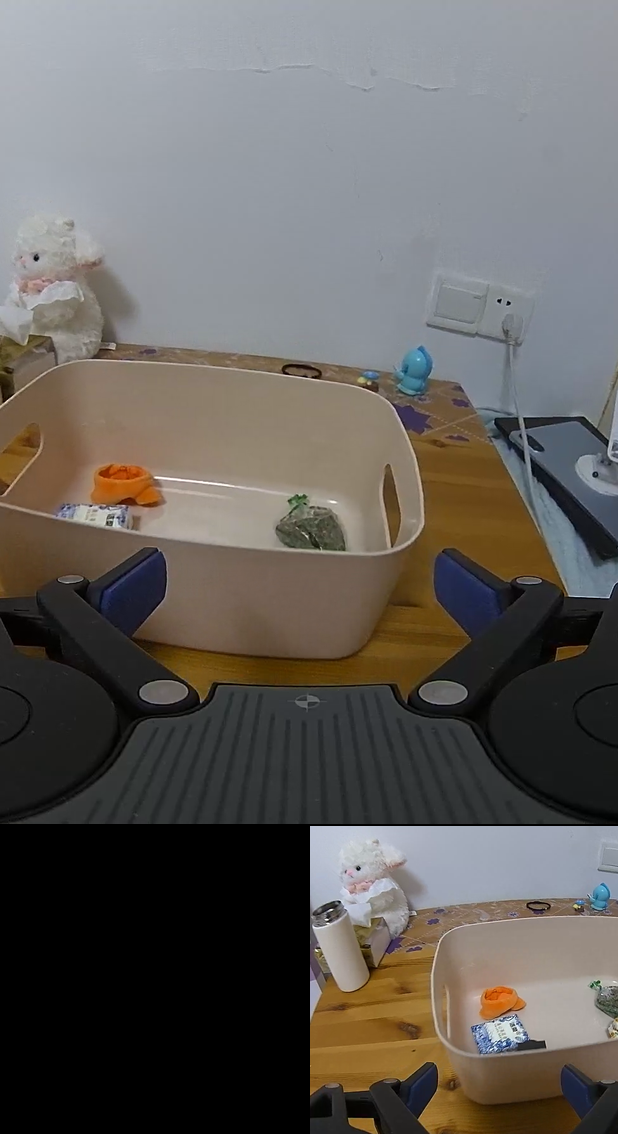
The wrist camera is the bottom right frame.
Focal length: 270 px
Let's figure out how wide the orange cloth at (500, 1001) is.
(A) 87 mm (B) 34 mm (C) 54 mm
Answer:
C
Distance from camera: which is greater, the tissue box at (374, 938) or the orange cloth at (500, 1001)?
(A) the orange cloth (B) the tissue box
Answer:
B
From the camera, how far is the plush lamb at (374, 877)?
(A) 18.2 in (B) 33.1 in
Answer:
A
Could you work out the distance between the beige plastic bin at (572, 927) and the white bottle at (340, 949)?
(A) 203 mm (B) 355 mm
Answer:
B
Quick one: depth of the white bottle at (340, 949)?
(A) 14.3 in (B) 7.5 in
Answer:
A
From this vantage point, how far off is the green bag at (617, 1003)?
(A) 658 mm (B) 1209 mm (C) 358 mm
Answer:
C
